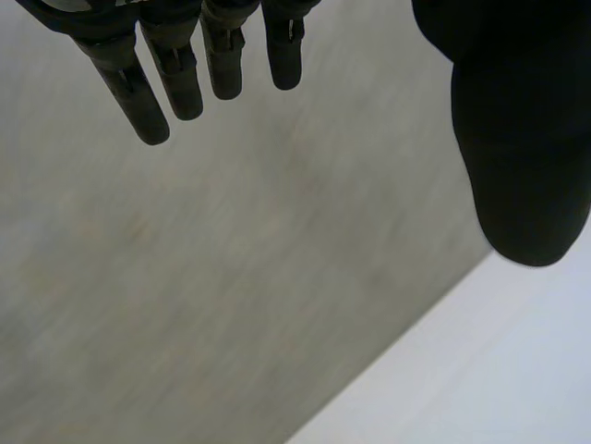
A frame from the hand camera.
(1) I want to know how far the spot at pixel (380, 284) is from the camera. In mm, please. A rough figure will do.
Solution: 651mm
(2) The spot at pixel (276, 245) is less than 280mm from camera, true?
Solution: no
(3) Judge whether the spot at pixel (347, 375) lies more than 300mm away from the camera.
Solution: yes
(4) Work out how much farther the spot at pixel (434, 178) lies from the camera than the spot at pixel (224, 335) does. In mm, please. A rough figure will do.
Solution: 140mm
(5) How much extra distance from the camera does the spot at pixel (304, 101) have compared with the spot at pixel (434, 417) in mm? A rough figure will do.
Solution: 214mm
